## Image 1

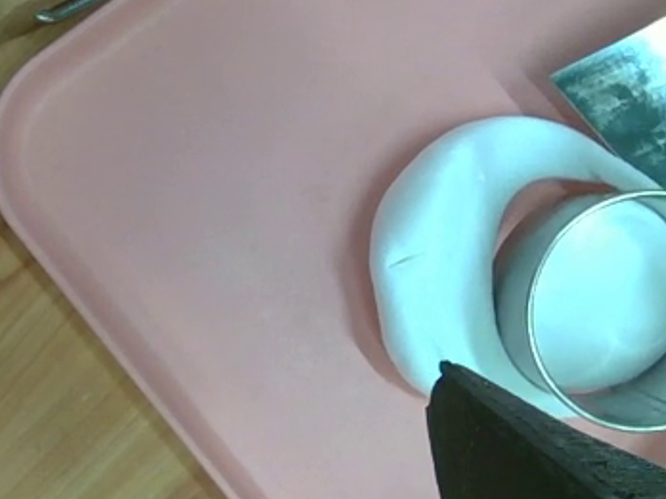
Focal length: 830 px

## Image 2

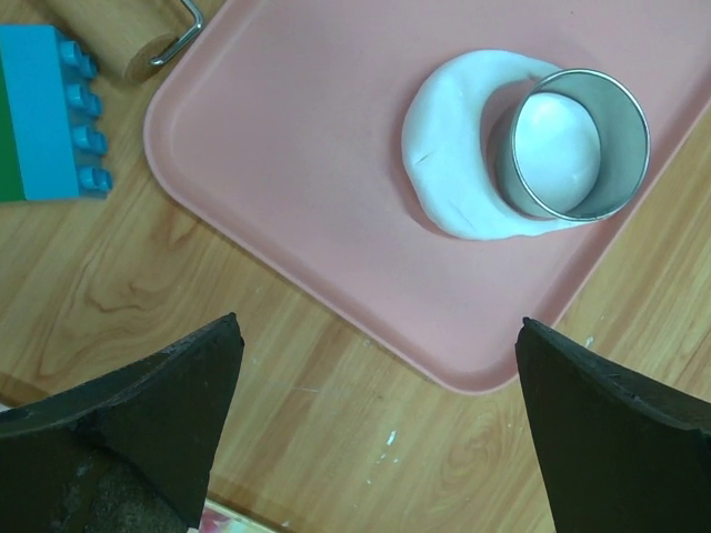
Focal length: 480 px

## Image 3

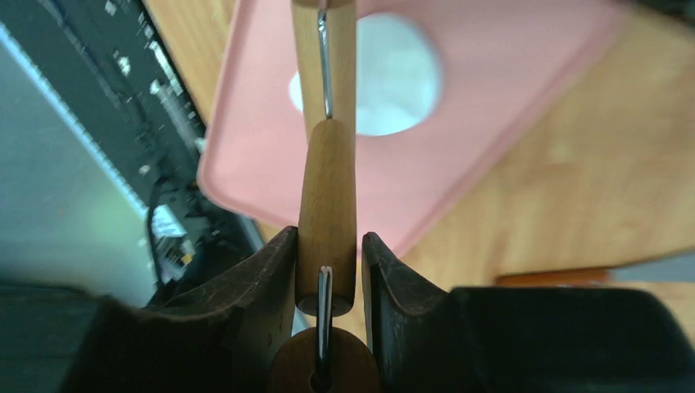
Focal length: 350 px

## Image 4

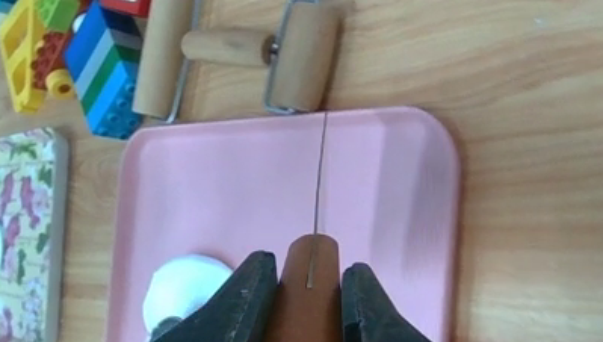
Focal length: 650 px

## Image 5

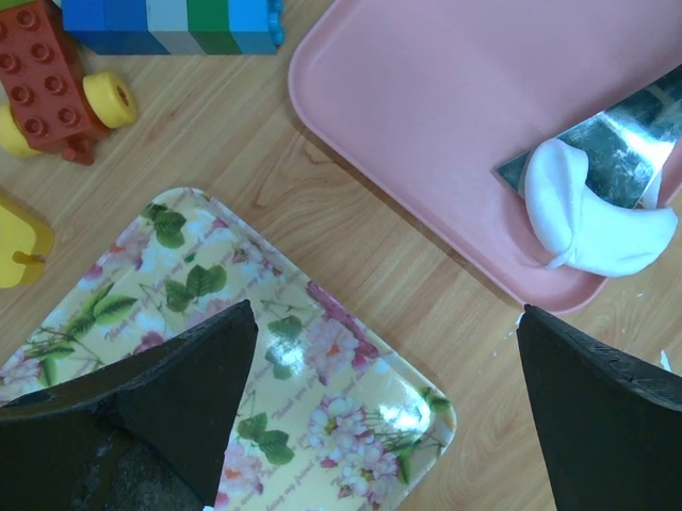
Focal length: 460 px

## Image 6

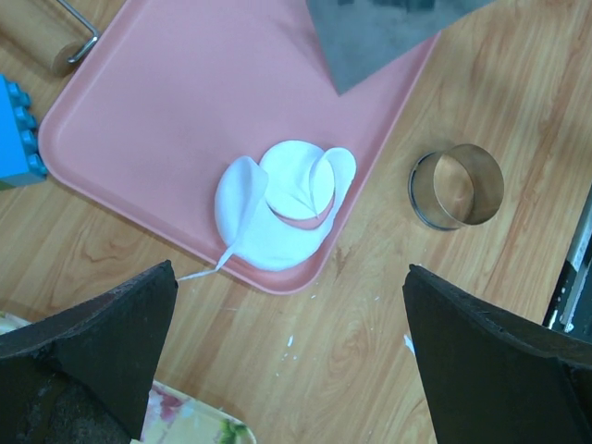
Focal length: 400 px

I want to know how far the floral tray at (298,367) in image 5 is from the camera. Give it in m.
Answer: The camera is 0.270 metres from the floral tray at (298,367) in image 5.
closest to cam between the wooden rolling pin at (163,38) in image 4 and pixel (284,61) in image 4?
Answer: pixel (284,61) in image 4
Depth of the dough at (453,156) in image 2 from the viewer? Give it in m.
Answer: Around 0.225 metres.
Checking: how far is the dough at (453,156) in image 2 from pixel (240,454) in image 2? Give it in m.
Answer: Straight line: 0.181 metres.
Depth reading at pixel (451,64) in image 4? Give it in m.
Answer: Looks like 0.325 metres.
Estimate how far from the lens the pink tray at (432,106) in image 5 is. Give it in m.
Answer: It's roughly 0.263 metres from the lens.
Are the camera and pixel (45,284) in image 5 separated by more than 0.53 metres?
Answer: no
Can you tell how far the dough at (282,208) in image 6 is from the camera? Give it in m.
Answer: That's 0.308 metres.
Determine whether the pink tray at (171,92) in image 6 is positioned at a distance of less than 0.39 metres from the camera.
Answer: yes
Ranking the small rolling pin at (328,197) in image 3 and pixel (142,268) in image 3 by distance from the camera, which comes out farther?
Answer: I'd go with pixel (142,268) in image 3.
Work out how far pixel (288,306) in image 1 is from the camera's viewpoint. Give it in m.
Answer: Roughly 0.253 metres.
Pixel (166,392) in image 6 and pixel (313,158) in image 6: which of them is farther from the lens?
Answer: Pixel (313,158) in image 6 is more distant.
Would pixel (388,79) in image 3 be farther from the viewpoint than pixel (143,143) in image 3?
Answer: no
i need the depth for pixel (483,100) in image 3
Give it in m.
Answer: 0.265 metres from the camera.
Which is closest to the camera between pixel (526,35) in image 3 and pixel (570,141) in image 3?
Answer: Looks like pixel (526,35) in image 3.
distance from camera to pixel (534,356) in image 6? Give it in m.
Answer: It's roughly 0.072 metres from the lens.
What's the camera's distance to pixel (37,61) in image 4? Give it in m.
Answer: I'd say 0.618 metres.
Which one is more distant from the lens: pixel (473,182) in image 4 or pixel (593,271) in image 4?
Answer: Pixel (473,182) in image 4 lies farther out.
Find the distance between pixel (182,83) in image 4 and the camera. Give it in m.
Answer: It's 0.480 metres away.
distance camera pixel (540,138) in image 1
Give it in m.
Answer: Depth: 0.276 metres.
